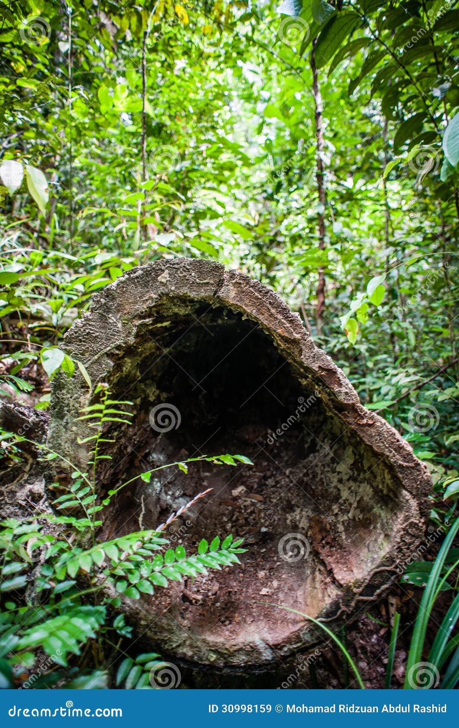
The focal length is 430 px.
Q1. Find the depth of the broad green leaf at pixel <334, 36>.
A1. Around 79.7 centimetres

